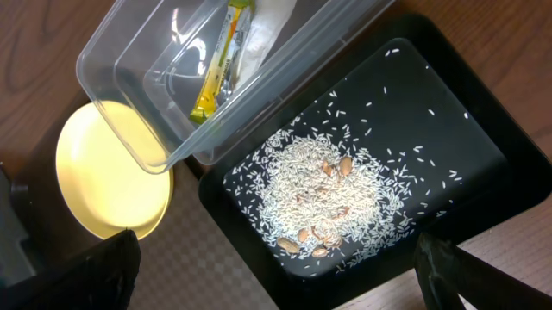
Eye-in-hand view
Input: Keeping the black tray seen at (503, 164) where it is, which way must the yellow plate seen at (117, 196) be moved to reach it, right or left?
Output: right
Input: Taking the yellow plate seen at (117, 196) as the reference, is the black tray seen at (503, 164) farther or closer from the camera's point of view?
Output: closer
